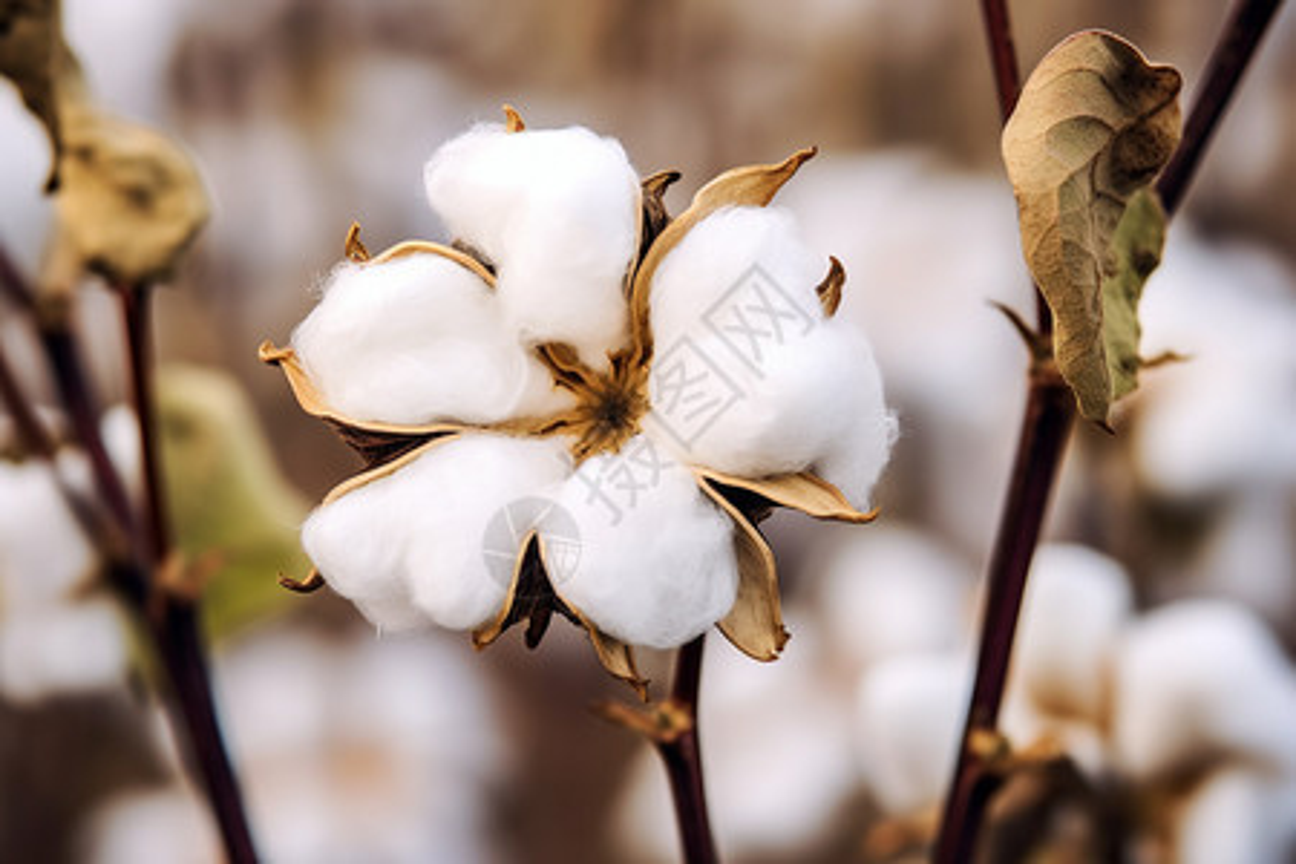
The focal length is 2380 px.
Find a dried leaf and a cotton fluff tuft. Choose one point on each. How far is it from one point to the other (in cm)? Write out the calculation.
Dried leaf: at (1090, 197), depth: about 30.1 cm
Cotton fluff tuft: at (761, 358), depth: about 29.1 cm
Offset in the image plane: about 4.7 cm
Depth offset = 30.1 - 29.1 = 1.0 cm
Distance = sqrt(offset in the image plane^2 + depth offset^2) = sqrt(4.7^2 + 1.0^2) = 4.8 cm
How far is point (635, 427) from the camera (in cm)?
30.6
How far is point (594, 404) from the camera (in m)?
0.312
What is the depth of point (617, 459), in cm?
29.9
